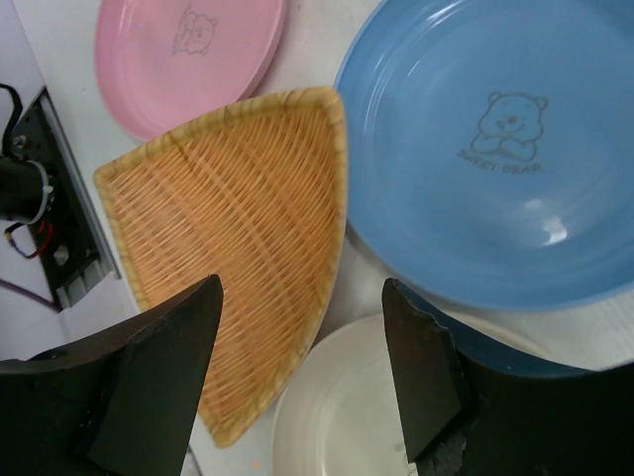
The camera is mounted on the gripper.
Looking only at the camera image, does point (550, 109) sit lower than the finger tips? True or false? False.
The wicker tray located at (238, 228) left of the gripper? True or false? True
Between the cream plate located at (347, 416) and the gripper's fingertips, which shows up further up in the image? The gripper's fingertips are further up in the image.
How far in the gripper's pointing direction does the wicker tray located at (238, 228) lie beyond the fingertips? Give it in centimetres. Estimated 10.8 centimeters.
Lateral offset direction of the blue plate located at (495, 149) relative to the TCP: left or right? Right!
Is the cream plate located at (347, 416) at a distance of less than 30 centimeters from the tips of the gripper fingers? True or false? True
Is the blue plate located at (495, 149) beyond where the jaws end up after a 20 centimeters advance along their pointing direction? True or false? False
